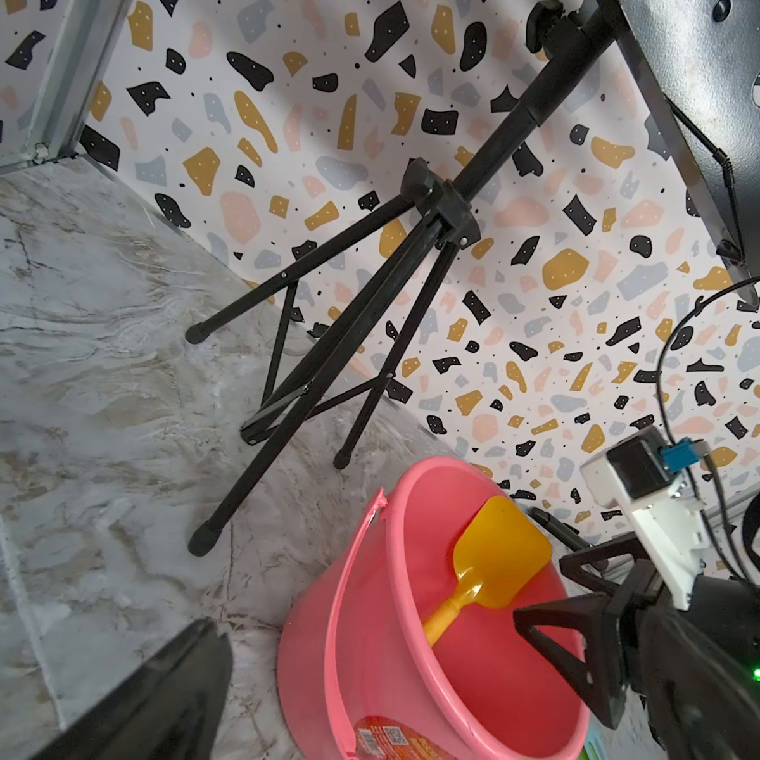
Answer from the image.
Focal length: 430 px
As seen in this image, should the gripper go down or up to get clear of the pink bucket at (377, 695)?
up
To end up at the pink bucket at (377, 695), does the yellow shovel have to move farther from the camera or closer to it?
closer
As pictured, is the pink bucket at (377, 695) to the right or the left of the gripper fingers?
left
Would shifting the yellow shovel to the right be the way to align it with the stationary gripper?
no
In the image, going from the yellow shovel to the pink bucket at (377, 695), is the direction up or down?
down
